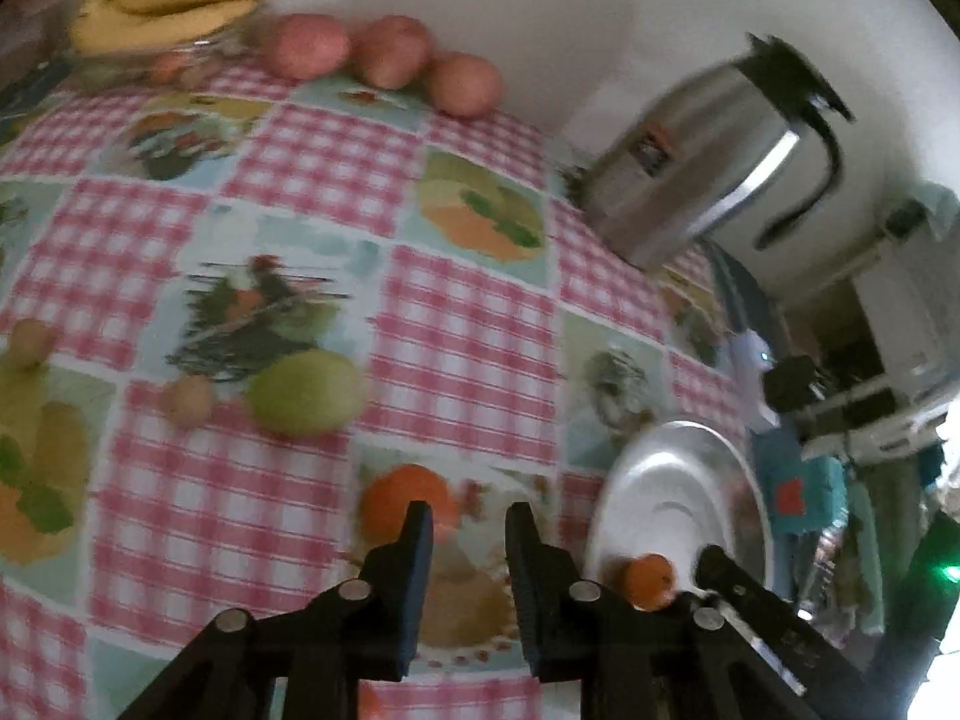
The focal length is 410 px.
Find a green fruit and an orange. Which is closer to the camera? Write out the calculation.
Green fruit: pixel (311, 391), depth ~ 15.8 cm
Orange: pixel (648, 583), depth ~ 21.2 cm
Compare the depths: 15.8 < 21.2
Answer: green fruit
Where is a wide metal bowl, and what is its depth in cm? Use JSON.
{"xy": [682, 490], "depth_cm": 28.0}
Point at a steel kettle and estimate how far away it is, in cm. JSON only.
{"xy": [711, 144], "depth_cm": 23.2}
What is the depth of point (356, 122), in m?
0.256
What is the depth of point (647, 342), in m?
0.314
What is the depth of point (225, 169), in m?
0.199
